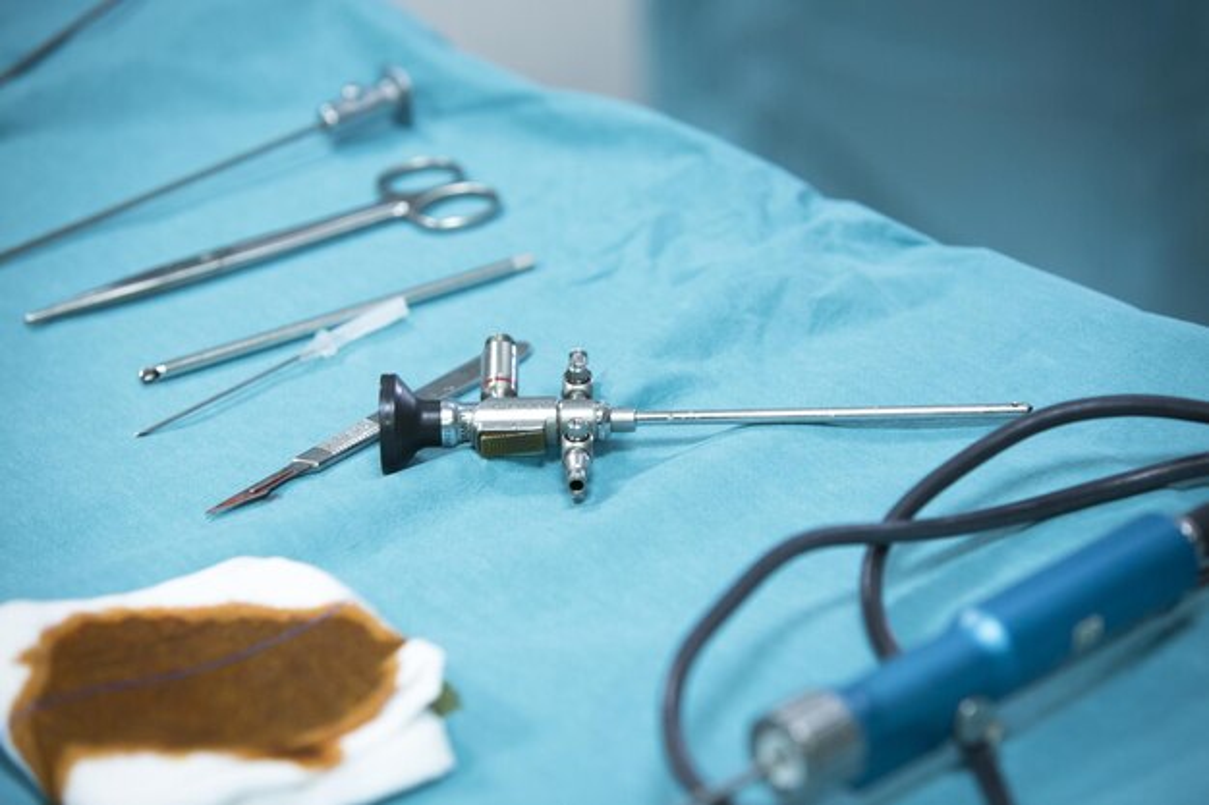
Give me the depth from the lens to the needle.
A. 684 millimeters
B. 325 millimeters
A
